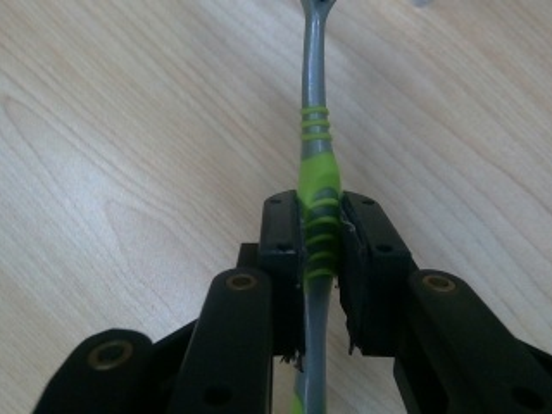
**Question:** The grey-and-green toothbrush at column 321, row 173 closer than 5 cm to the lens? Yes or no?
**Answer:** no

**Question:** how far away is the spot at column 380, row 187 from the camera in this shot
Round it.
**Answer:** 15 cm

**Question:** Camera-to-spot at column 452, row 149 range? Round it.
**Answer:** 16 cm

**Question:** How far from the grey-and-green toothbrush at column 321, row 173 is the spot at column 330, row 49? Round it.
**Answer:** 9 cm

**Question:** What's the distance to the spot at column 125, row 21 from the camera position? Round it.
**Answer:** 15 cm

